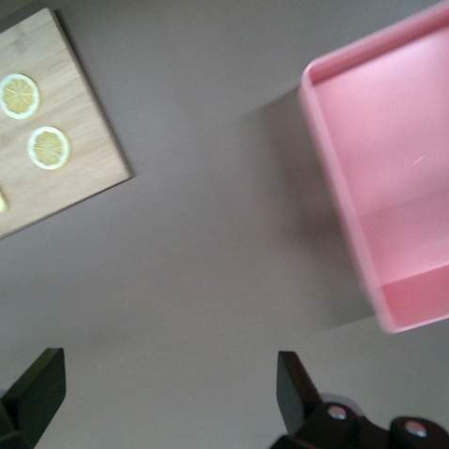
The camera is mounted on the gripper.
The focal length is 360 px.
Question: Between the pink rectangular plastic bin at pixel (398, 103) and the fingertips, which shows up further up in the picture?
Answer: The pink rectangular plastic bin at pixel (398, 103)

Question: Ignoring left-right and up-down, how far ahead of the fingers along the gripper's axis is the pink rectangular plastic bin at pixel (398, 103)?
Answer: Approx. 313mm

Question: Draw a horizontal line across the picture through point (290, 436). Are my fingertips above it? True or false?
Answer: True

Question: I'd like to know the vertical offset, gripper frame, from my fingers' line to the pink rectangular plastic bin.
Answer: Up: 180mm

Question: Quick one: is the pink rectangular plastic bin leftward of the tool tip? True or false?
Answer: False

